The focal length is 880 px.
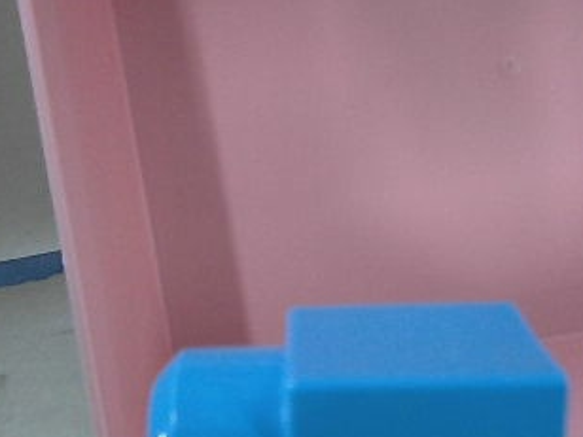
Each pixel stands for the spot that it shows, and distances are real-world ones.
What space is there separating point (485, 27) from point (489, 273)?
0.319 feet

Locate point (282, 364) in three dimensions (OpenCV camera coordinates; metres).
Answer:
(-0.001, 0.022, 0.136)

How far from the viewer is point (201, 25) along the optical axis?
0.340m

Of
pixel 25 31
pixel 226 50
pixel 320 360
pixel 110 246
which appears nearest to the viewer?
pixel 320 360

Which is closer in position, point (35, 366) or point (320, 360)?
point (320, 360)

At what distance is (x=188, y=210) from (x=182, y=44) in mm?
65

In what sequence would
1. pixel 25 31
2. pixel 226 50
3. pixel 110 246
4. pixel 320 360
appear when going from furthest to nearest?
pixel 226 50 > pixel 110 246 > pixel 25 31 > pixel 320 360

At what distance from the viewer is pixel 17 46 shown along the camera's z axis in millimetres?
343

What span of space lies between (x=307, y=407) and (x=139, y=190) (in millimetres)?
234

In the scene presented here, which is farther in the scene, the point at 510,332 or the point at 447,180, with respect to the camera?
the point at 447,180

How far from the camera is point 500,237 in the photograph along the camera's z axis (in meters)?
0.351

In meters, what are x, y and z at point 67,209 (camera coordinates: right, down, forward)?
(-0.063, -0.003, 0.245)

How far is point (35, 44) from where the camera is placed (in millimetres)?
240

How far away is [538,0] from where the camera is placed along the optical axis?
34.3cm

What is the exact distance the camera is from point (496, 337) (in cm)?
13.2

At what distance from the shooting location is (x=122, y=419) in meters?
0.264

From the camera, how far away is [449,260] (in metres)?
0.352

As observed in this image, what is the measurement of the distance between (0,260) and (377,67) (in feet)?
0.552

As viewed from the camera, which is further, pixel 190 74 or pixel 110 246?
pixel 190 74

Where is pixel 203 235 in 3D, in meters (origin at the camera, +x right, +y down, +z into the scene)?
(-0.035, 0.007, 0.348)

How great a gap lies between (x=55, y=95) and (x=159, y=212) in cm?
10.4

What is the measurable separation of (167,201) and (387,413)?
0.239m

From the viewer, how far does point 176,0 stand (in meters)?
0.339
